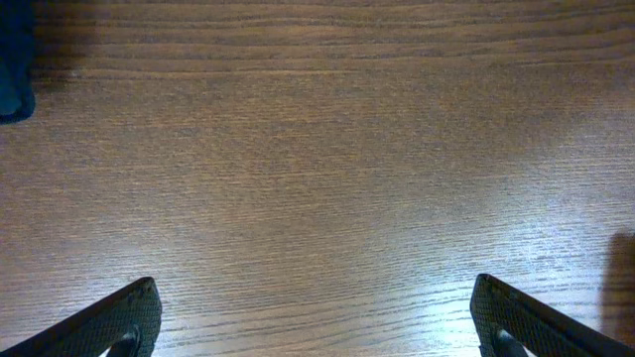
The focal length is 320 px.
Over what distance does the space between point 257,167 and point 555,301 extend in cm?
20.9

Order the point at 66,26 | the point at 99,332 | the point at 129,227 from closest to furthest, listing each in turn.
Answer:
the point at 99,332, the point at 66,26, the point at 129,227

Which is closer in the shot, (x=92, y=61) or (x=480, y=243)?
(x=92, y=61)

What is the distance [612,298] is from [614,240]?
43 millimetres

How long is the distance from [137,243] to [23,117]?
0.081 m

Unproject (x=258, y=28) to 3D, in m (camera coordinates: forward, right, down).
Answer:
(0.159, -0.030, -0.075)

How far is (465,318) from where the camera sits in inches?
8.14

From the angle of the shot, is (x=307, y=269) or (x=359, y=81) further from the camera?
(x=307, y=269)

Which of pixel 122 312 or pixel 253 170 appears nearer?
pixel 122 312

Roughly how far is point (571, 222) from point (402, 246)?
0.349 ft

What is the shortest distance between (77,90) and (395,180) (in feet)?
0.564

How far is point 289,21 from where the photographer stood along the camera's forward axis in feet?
0.522

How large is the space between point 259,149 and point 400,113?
0.256ft

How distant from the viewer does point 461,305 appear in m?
0.204

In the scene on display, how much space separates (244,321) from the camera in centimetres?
19.7

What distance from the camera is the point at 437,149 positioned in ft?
0.588

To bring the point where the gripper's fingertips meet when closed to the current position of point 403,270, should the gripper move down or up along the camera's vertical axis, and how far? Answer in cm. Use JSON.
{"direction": "down", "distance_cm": 2.2}

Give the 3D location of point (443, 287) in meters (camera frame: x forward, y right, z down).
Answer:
(0.200, 0.077, 0.067)

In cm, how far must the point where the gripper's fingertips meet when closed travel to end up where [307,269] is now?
9.8

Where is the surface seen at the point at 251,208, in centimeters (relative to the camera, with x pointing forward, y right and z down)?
(18.1, -3.8, 1.7)

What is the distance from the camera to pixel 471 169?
18.3 cm

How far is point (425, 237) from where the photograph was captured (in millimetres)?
191

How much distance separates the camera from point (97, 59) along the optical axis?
6.21 inches

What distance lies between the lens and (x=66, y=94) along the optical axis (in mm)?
160

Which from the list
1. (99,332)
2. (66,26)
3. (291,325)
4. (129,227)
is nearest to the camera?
(99,332)

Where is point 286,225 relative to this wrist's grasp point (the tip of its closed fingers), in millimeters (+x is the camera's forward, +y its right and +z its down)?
(89, -18, -7)

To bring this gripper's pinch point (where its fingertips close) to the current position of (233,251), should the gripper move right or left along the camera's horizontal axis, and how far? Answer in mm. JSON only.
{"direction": "left", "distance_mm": 48}
